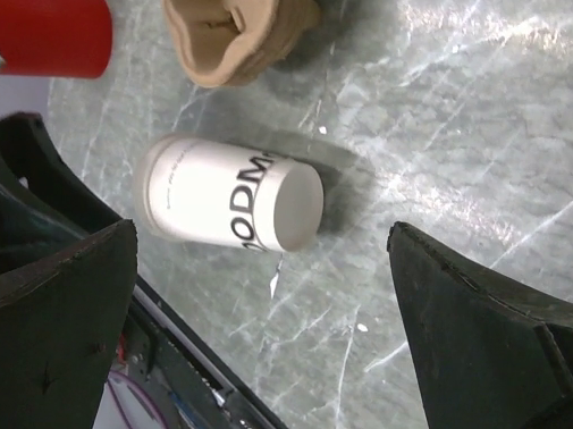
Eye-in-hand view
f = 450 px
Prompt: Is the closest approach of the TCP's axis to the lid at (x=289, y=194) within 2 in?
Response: no

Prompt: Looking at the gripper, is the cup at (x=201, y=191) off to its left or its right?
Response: left

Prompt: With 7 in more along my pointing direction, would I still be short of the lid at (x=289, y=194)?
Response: no

